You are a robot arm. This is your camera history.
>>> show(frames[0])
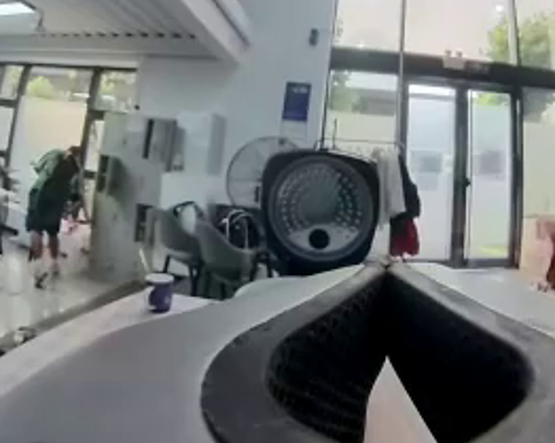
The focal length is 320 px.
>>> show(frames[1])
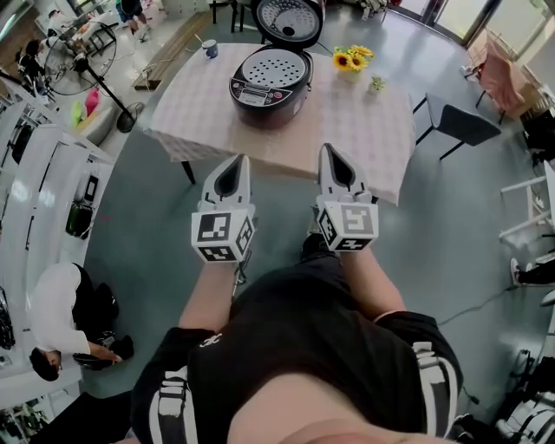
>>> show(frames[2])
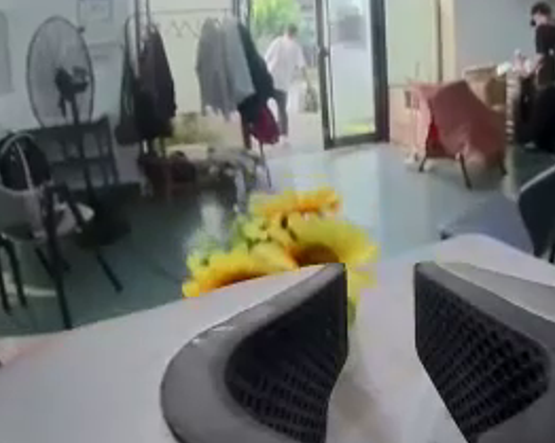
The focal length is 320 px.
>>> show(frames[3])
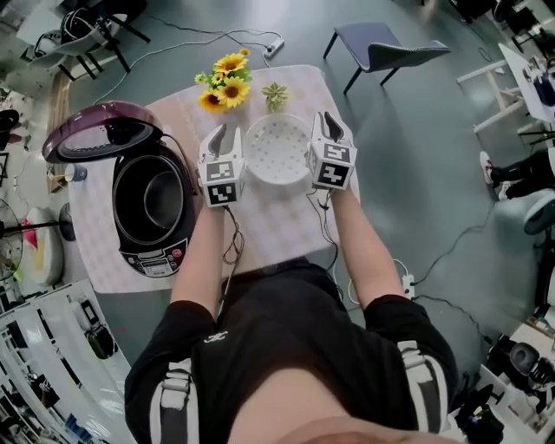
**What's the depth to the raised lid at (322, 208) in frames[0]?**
0.71 m or so.

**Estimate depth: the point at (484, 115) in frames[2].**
Close to 1.97 m.

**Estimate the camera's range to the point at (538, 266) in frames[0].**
About 2.87 m.

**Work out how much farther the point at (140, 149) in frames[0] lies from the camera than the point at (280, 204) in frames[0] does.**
It's 2.74 m deeper.

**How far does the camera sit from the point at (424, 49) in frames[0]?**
I'd estimate 3.30 m.

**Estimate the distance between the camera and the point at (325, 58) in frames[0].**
Roughly 3.37 m from the viewpoint.

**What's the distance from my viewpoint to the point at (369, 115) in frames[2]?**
Looks like 3.48 m.

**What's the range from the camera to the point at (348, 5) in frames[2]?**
Looks like 2.88 m.

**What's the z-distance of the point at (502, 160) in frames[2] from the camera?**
The camera is 2.46 m from the point at (502, 160) in frames[2].

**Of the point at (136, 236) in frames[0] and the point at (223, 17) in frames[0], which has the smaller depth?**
That would be the point at (223, 17) in frames[0].

